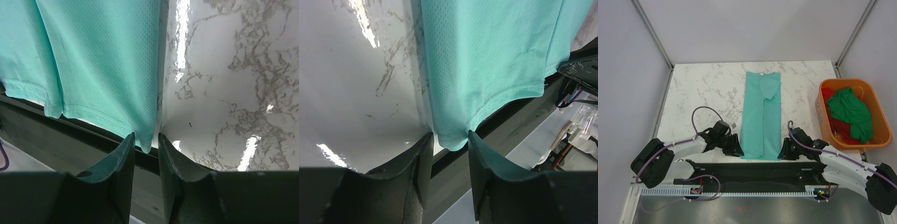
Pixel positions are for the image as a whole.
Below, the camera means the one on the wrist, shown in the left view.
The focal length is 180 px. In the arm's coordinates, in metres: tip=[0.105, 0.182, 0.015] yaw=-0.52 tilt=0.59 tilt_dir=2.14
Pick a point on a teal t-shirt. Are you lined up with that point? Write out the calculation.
Teal t-shirt: pixel (103, 56)
Where the gripper would land: (146, 137)
Offset right in the image ≈ -0.034 m
Offset up in the image ≈ 0.063 m
Image right, in the arm's axes = (cos(yaw), sin(yaw)) = (cos(-0.52), sin(-0.52)) = (0.868, -0.497)
Image up, in the arm's axes = (-sin(yaw), cos(yaw)) = (0.497, 0.868)
Move = offset right × image right + offset up × image up = -0.034 × (0.868, -0.497) + 0.063 × (0.497, 0.868) = (0.002, 0.072) m
Goal = tip + move = (0.105, 0.182) + (0.002, 0.072) = (0.107, 0.254) m
Distance to move = √(0.002² + 0.072²) = 0.072 m
Lined up (within 0.02 m)? 0.072 ≥ 0.02, so no
